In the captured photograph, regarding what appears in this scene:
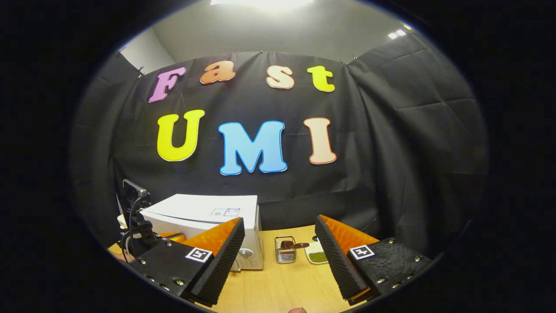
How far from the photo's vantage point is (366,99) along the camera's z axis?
75.1 centimetres

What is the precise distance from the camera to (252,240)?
30.0 centimetres

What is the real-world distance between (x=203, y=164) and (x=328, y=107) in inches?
32.07

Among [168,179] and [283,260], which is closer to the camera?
[283,260]

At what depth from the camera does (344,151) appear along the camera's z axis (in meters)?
0.77

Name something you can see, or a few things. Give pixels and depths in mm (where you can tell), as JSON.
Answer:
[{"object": "pale wood-grain table", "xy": [277, 286]}, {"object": "small dish", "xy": [317, 256], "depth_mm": 370}, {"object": "wire basket", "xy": [286, 251]}]

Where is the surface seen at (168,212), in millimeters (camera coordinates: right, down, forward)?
(-359, 205, 321)

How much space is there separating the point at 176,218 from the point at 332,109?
3.205 feet

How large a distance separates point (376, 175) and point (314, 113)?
1.912 feet

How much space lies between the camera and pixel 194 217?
32.3cm

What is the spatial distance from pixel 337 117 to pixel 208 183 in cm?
84.8

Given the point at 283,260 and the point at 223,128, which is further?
the point at 223,128

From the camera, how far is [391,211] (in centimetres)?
56.6

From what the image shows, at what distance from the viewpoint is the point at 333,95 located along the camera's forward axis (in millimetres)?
812

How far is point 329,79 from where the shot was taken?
820 millimetres

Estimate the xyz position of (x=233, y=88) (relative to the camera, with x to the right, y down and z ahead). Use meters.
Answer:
(-0.259, -0.455, 0.707)

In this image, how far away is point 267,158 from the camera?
0.70 m
